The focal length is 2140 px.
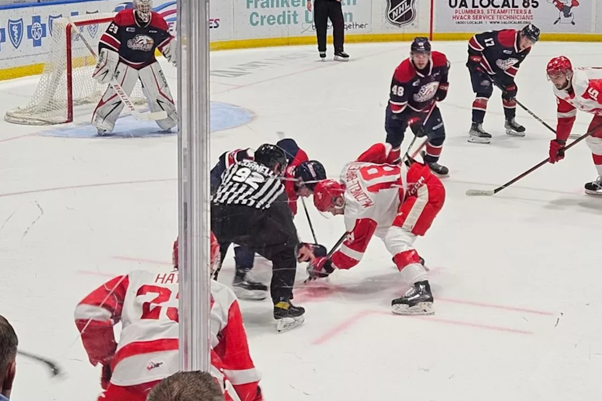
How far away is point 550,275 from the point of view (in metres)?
7.53

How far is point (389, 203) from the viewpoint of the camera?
680cm

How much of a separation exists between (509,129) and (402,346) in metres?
6.88

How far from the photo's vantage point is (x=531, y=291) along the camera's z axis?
7.18 meters

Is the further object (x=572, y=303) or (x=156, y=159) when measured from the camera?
(x=156, y=159)

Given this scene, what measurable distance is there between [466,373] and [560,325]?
2.82 feet

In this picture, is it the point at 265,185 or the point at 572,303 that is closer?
the point at 265,185

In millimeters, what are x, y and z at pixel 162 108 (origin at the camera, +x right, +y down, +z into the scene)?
(-587, -391, 9063)

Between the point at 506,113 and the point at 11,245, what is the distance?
20.6ft

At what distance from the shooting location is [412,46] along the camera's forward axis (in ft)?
33.7

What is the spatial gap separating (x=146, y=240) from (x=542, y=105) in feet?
26.4

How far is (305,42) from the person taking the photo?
764 inches

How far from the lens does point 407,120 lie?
413 inches

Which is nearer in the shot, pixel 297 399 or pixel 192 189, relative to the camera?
pixel 192 189

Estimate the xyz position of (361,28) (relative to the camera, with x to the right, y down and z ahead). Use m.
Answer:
(0.57, -1.60, 19.99)

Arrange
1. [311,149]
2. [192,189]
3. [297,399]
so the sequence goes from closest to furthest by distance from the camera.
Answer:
[192,189] < [297,399] < [311,149]

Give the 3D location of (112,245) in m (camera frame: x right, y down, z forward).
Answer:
(-0.59, 0.14, 6.69)

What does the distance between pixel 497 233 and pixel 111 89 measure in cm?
401

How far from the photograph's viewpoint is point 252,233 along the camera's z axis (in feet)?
18.2

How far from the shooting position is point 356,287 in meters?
7.14

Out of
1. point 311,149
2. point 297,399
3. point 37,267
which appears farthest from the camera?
point 311,149

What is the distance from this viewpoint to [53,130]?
38.0 ft

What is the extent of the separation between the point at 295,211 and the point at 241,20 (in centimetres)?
1237
